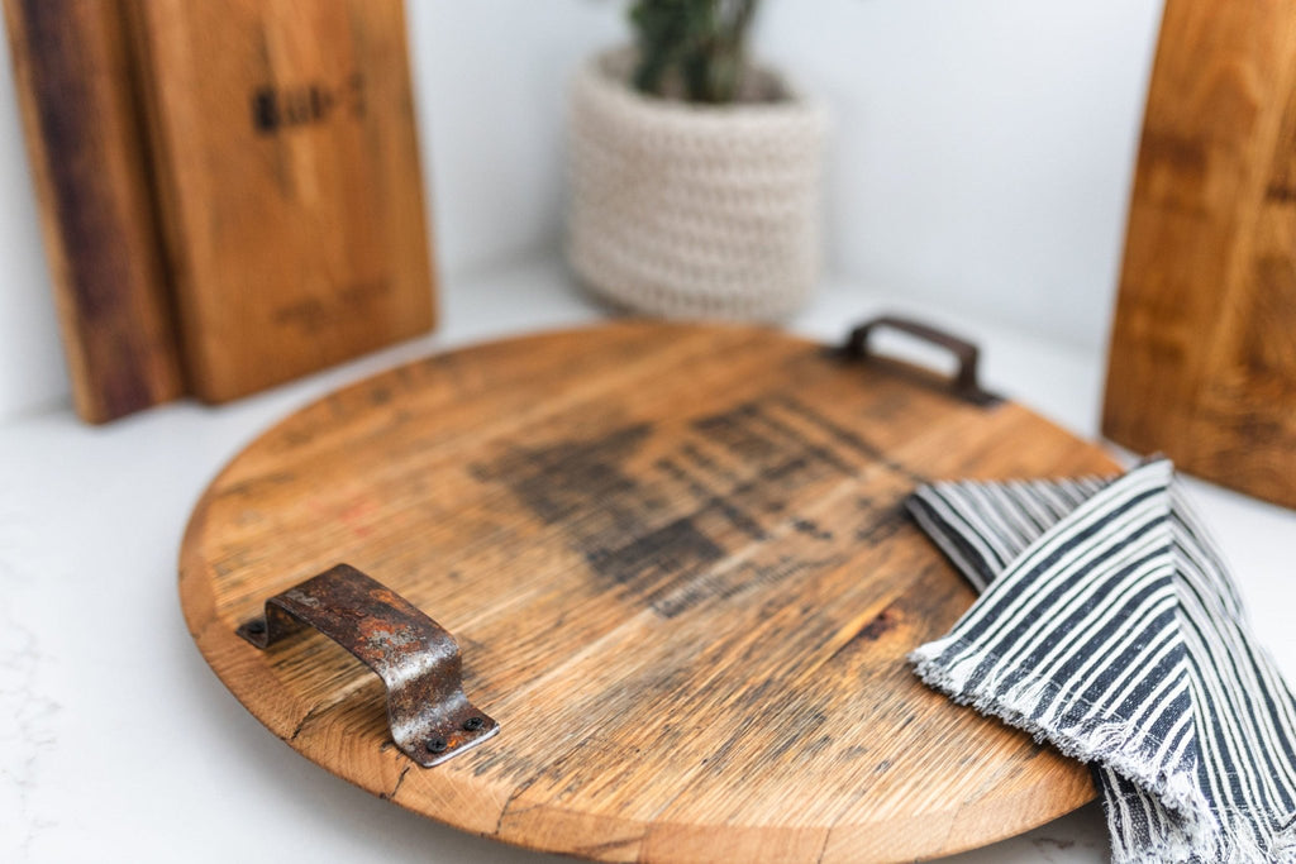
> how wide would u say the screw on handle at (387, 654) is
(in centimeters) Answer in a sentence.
My estimate is 4 centimetres.
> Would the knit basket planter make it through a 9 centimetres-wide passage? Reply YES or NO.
NO.
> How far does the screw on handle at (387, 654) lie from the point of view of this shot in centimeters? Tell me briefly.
Maybe 92 centimetres.
